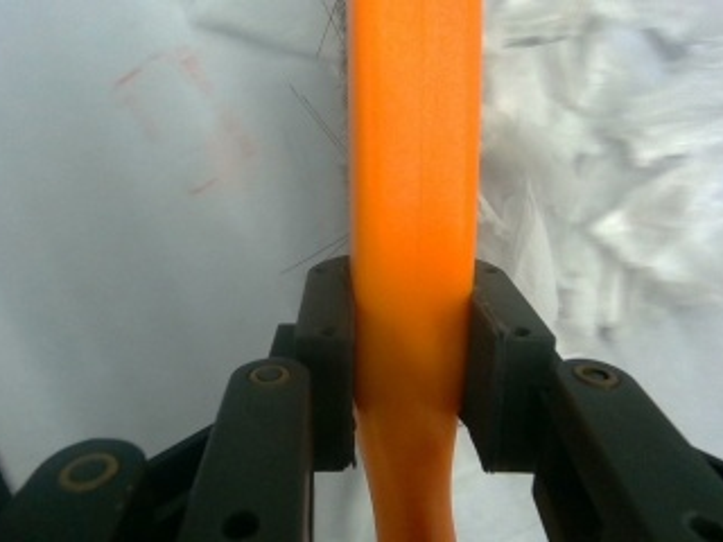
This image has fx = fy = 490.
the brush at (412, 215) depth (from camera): 3.3 inches
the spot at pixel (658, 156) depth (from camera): 6.5 inches
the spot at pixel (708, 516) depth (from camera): 1.9 inches
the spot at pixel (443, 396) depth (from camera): 3.6 inches
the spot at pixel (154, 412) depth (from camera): 6.2 inches
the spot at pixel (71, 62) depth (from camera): 6.0 inches
